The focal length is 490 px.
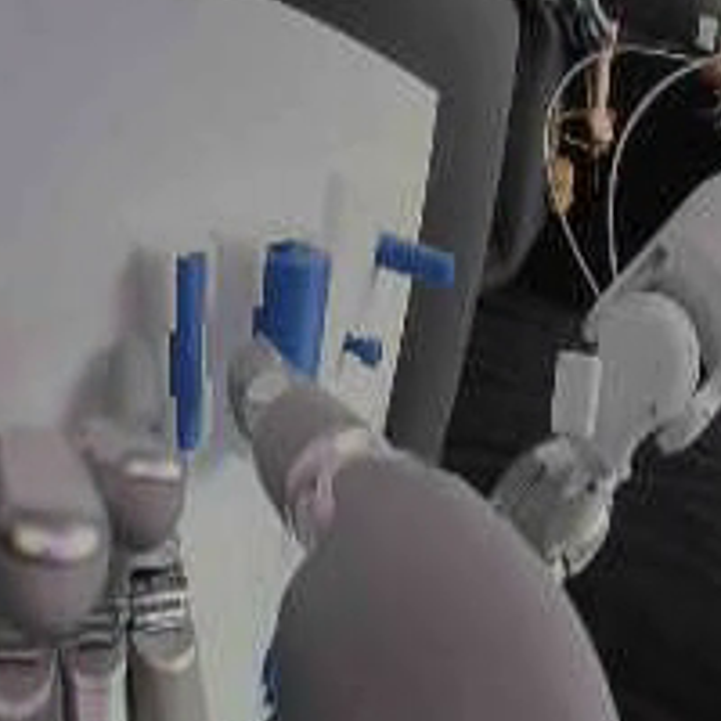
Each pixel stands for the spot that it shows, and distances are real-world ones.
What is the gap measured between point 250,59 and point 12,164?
9.0cm

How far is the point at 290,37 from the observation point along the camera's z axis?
0.566 ft

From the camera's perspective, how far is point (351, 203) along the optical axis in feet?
0.807

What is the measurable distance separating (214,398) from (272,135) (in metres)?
0.082

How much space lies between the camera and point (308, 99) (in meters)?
0.191

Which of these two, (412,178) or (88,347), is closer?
(88,347)

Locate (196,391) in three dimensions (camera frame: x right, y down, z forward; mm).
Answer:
(-47, 6, 135)

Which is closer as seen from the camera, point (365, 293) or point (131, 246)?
point (131, 246)

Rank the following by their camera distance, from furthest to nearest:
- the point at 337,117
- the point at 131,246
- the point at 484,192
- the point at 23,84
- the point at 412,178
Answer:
1. the point at 484,192
2. the point at 412,178
3. the point at 337,117
4. the point at 131,246
5. the point at 23,84

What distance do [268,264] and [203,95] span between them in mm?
47

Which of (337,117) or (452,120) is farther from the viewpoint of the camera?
(452,120)

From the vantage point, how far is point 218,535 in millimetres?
200

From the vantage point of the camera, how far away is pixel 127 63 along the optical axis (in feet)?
0.361

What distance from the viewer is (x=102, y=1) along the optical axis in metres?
0.099

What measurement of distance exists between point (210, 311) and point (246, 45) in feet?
0.244

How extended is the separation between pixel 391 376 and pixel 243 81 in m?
0.261

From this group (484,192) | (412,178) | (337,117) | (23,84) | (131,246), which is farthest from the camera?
(484,192)

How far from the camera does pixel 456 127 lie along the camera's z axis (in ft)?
1.373

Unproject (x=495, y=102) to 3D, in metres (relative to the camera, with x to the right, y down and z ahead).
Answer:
(0.162, -0.236, 0.547)

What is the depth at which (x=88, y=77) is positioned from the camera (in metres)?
0.100

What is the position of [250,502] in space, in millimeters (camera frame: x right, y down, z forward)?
(-51, 54, 221)

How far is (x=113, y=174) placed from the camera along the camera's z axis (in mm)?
113

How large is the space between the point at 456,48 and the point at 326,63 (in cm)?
22.3
